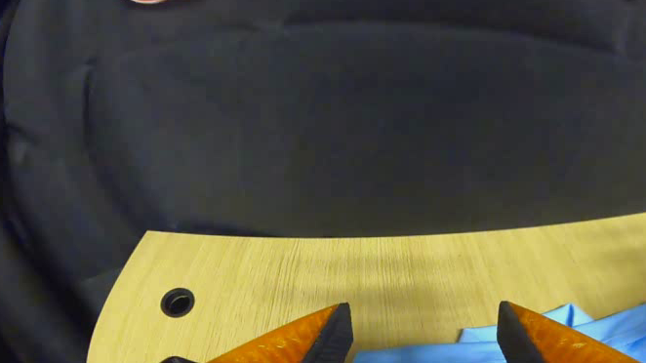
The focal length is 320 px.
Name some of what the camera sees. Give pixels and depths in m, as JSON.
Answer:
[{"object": "wooden table", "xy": [405, 271], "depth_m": 0.355}, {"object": "black booth wall", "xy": [424, 115], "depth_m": 0.275}, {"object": "collar", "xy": [571, 313], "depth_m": 0.230}]

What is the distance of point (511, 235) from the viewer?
36.8 cm

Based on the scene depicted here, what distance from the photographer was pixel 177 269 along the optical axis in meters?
0.405

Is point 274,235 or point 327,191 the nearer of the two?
point 327,191

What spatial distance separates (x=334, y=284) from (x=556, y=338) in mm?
296

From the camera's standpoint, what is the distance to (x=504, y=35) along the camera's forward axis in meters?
0.203

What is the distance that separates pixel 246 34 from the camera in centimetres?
25.6

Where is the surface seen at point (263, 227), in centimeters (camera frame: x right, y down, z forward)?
(-8.5, 7.2, 43.1)

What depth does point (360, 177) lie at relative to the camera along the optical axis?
1.119 ft

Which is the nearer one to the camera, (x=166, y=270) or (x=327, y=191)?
(x=327, y=191)

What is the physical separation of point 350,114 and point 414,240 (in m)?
0.217

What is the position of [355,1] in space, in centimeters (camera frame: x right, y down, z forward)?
(1.4, -16.6, 21.7)

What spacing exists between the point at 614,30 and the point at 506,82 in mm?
132

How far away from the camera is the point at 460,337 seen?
0.854 ft

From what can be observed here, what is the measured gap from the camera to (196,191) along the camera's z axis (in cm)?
40.6

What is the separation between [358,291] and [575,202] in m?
0.323

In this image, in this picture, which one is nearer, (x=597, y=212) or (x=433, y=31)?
(x=433, y=31)

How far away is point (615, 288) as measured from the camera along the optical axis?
240 millimetres
